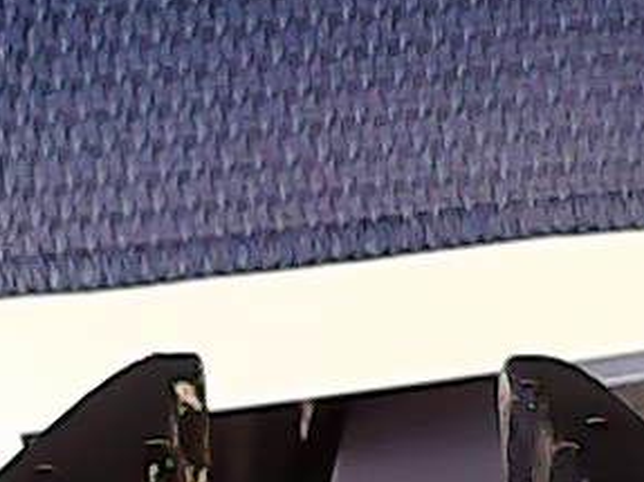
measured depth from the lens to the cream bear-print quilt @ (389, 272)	No cream bear-print quilt in view
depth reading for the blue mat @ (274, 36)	35.6 centimeters
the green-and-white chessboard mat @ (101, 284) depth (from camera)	Not found
